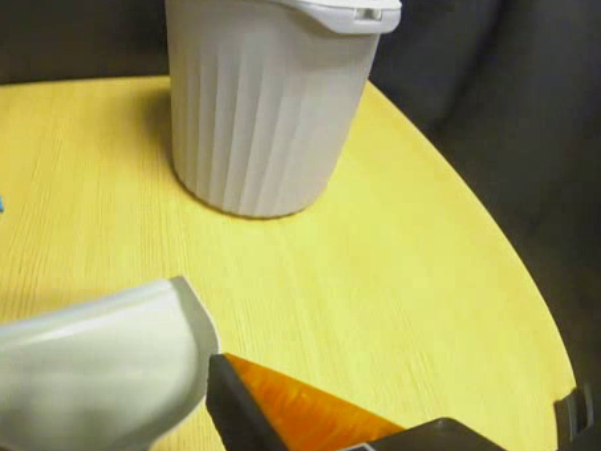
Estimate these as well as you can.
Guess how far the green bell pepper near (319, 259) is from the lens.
not in this picture

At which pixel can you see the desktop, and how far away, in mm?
(413, 291), 417 millimetres

